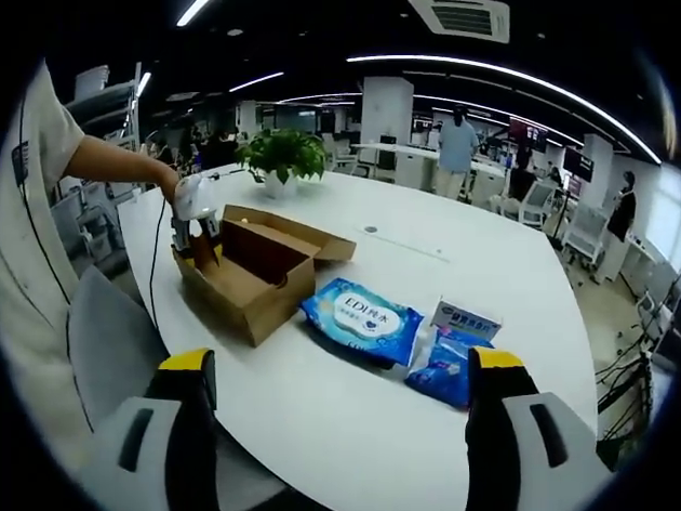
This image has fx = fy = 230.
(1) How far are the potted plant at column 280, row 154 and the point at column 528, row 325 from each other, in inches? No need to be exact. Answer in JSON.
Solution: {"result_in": 35}
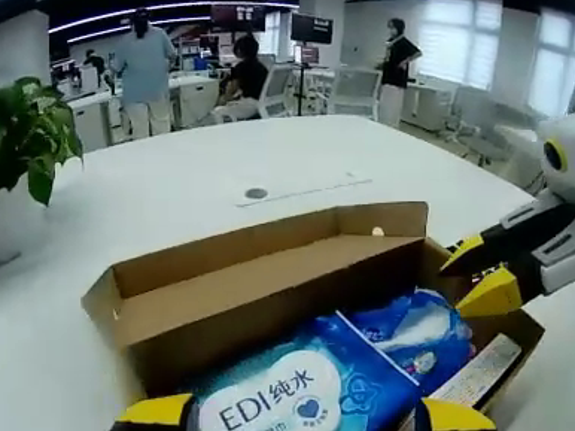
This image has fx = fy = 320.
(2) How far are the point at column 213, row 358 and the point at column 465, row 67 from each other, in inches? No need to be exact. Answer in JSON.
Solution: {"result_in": 200}
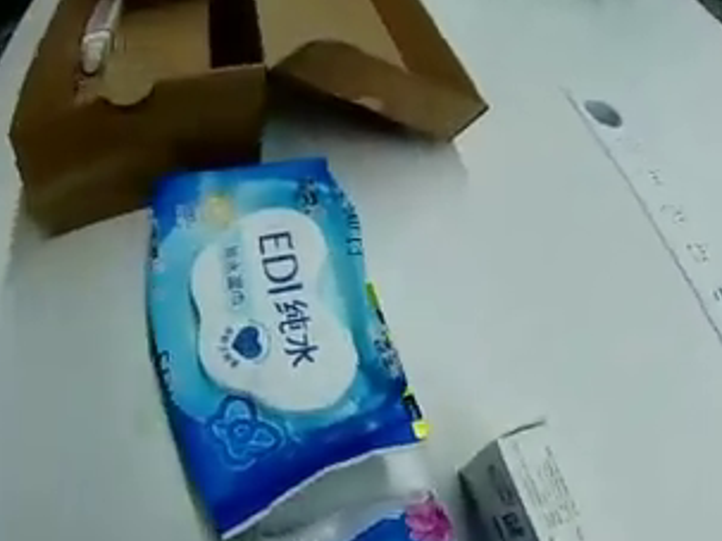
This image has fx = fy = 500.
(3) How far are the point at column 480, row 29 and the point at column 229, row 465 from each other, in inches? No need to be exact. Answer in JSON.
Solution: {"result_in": 19}
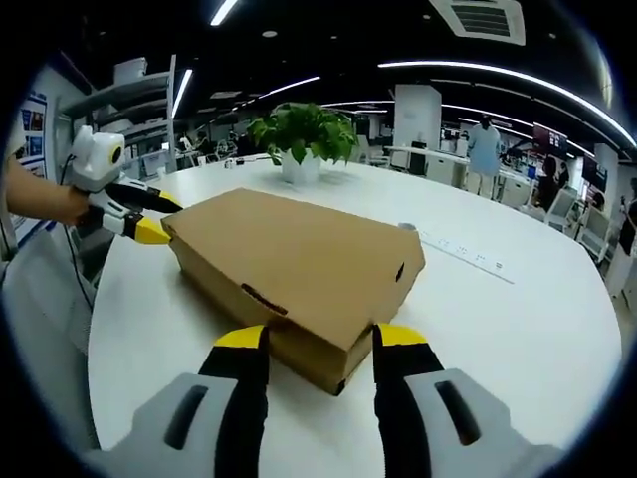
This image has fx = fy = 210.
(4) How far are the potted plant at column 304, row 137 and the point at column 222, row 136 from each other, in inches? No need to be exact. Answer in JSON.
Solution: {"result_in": 248}
